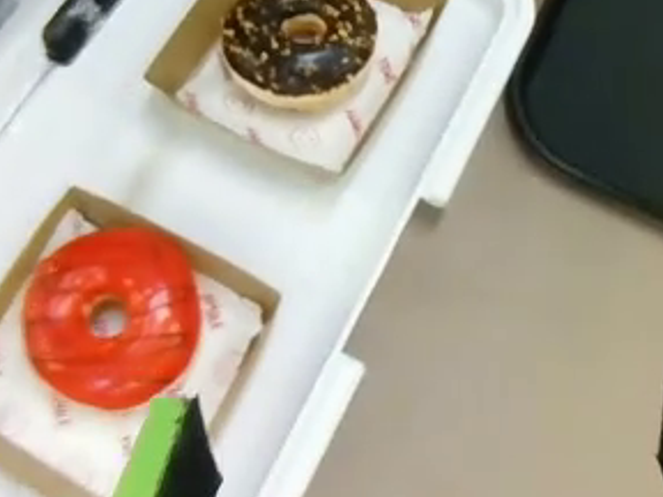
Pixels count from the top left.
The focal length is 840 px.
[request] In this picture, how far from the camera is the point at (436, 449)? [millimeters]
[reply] 424 mm
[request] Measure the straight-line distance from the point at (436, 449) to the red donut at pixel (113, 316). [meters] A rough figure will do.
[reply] 0.18 m
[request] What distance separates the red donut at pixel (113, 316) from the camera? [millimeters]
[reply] 409 mm
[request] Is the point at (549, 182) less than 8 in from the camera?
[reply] Nope
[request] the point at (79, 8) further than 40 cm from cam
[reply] Nope
